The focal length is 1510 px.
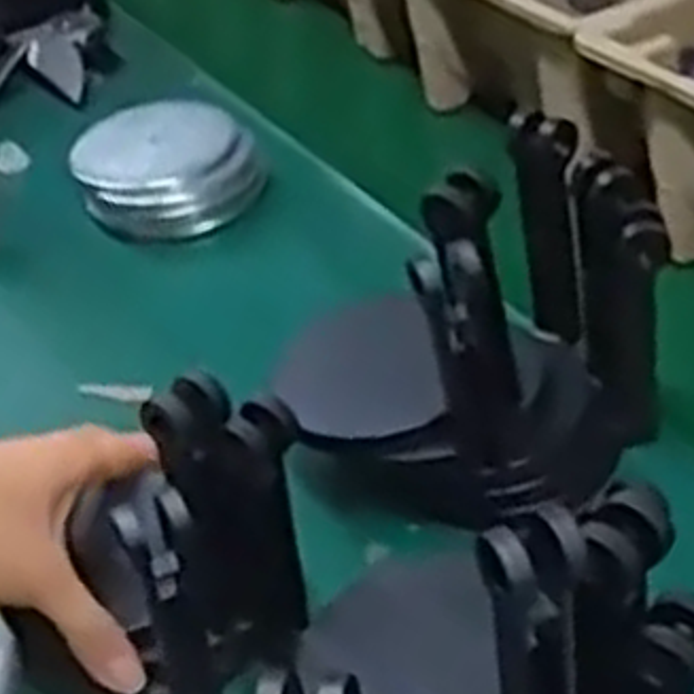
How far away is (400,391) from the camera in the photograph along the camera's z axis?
0.628 metres

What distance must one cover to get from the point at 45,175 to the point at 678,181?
397 millimetres

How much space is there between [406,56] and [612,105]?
221mm

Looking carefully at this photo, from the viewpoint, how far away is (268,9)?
1144 millimetres

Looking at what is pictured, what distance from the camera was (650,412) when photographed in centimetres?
63.9

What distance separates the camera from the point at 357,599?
0.511 meters

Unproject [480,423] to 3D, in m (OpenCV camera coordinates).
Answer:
(0.054, 0.031, 0.603)

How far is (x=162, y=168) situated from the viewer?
86.1 cm

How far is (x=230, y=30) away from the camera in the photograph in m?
1.177

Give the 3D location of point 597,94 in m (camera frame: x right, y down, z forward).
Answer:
(0.130, -0.130, 0.786)

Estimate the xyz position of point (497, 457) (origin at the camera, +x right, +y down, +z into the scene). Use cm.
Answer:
(6.1, 4.4, 60.4)

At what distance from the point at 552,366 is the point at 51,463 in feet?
0.687

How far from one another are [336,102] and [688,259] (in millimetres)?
356

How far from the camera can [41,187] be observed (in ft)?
3.079

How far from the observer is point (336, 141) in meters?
1.065

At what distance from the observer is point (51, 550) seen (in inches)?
21.32
